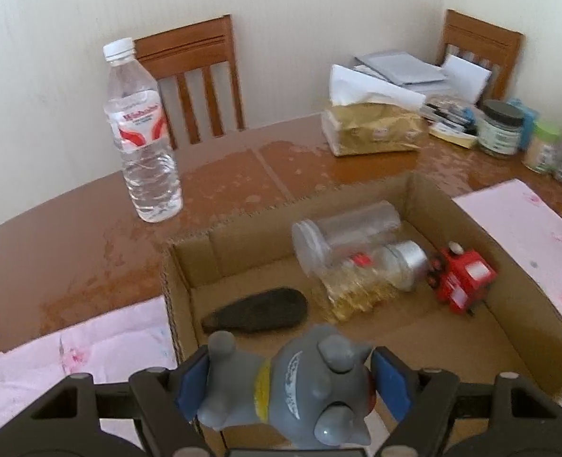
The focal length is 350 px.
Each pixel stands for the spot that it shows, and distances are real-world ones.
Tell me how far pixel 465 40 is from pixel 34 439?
5.048ft

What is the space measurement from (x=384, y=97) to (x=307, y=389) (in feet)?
1.384

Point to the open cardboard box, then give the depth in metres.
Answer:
[536,310], 0.205 metres

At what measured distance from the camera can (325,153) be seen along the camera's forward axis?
50.0cm

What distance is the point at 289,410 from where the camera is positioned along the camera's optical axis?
0.111 meters

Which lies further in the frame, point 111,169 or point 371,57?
point 371,57

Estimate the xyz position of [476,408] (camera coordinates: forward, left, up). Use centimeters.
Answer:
(7.8, -5.5, -4.9)

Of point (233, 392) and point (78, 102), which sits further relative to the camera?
point (78, 102)

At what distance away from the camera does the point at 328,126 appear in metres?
0.493

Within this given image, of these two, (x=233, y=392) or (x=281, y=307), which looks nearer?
(x=233, y=392)

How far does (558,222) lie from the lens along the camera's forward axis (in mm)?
360

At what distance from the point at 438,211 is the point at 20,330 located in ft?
1.500

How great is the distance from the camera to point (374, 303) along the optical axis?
0.268 metres

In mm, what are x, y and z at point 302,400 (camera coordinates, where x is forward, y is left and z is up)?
(109, -7, -57)

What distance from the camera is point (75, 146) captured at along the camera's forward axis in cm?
101.6

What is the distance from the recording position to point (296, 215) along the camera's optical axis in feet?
1.008

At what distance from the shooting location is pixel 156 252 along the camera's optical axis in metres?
0.376

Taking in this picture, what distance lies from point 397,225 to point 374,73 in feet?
3.290
